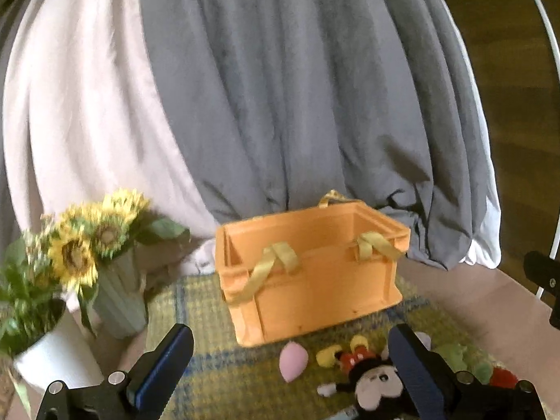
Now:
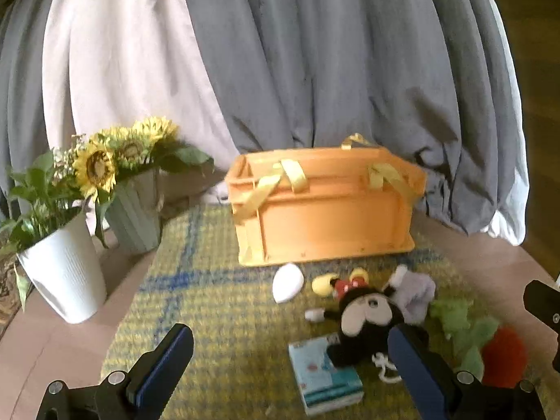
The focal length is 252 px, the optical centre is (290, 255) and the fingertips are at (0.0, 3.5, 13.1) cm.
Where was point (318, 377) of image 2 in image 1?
out of view
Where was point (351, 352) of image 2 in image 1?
out of view
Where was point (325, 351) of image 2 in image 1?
out of view
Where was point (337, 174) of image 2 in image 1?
[326, 248]
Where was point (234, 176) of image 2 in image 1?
[223, 262]
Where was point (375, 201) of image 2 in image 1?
[364, 267]
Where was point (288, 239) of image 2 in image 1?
[284, 316]
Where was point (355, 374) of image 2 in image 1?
out of view
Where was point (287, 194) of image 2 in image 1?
[281, 277]
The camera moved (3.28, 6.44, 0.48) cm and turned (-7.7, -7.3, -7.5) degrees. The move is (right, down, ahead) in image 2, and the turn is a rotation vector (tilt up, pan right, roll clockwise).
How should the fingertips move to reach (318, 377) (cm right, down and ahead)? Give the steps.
Match in image 1: out of view, so can't triangulate
Depth by eye ≈ 19.6 cm
Right of the camera ≈ 2.3 cm
Down from the camera ≈ 10.5 cm
Offset = (right, down, depth) - fingertips = (2.3, 10.5, 19.6) - (0.0, 3.5, 13.1) = (2.3, 7.0, 6.5) cm
If I closed now, would that point be between the fingertips? no
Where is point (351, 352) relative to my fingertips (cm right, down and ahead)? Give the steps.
Match in image 1: out of view, so can't triangulate
Depth by eye ≈ 20.0 cm
Right of the camera ≈ 5.2 cm
Down from the camera ≈ 8.3 cm
Offset = (right, down, depth) - fingertips = (5.2, 8.3, 20.0) - (0.0, 3.5, 13.1) = (5.2, 4.8, 6.9) cm
If I closed now, would that point be between the fingertips? no
